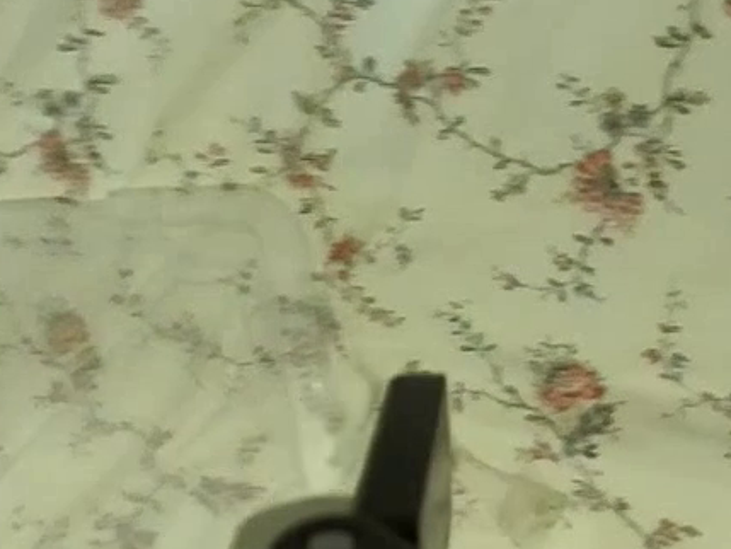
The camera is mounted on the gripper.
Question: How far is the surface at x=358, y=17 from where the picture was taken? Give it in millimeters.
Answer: Approx. 645 millimeters.

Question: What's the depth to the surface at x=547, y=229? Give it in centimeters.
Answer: Approx. 63.4 centimeters.

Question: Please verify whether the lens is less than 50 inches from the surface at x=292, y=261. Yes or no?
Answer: Yes.

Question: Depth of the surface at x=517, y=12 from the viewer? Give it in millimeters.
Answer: Approx. 600 millimeters.

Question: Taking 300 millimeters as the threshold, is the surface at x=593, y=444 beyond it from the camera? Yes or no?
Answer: Yes.

